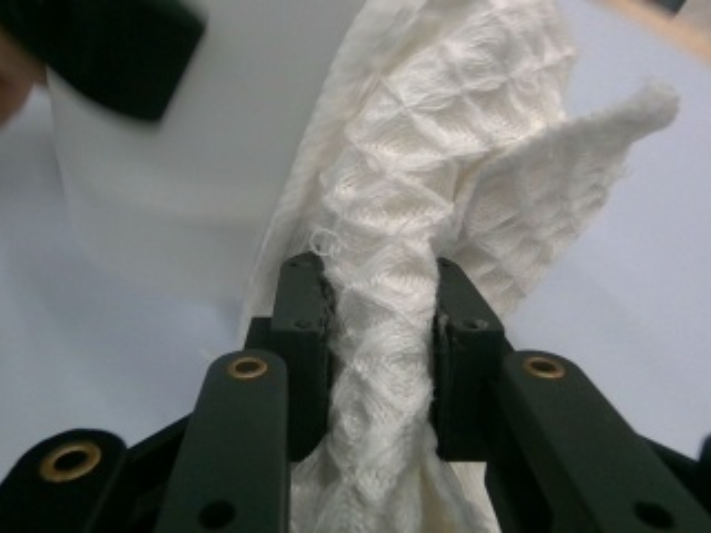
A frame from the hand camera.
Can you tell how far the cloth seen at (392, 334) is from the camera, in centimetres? Roughly 8.2 centimetres
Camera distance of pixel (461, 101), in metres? Roughly 0.100 metres
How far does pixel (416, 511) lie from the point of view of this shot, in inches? Roughly 3.2 inches
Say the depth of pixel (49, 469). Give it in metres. Roughly 0.052 metres
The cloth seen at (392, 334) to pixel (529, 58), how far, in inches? Roughly 2.8 inches
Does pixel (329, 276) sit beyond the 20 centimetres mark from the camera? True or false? False
